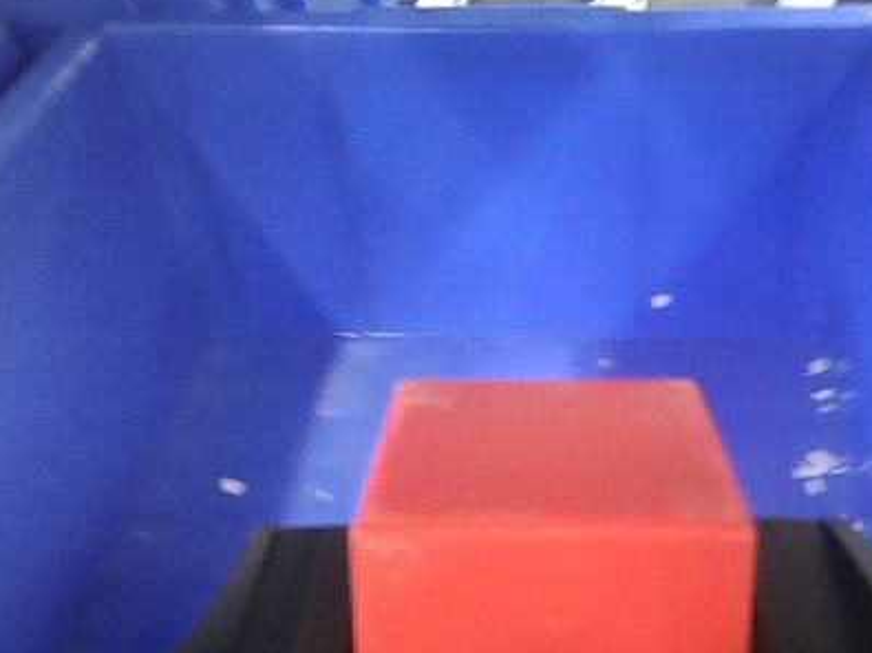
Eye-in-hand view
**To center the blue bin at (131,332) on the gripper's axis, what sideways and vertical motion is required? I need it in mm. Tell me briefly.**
Shift 171 millimeters to the left and 109 millimeters down.

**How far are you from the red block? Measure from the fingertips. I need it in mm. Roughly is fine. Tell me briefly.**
It measures 28 millimeters.

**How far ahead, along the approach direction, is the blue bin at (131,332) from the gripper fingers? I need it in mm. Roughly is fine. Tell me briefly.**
I'd say 331 millimeters.

